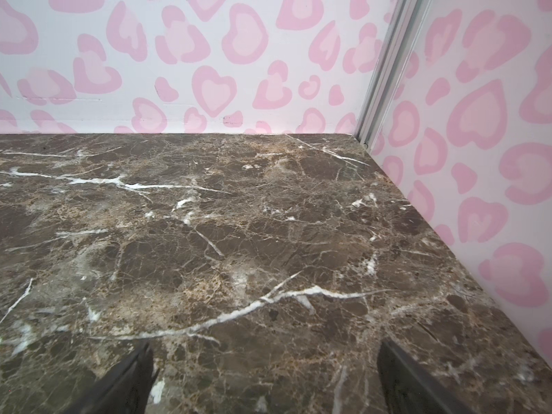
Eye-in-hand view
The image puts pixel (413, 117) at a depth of 391 mm.
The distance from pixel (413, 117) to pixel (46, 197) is 522 mm.
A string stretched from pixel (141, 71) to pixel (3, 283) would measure 309 mm.
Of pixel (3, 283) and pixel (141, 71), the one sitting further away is pixel (141, 71).
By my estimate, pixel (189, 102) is 395 mm from the camera.
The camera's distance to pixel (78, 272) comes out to 197 mm.
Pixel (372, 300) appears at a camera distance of 213 mm.
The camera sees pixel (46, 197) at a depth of 253 mm.
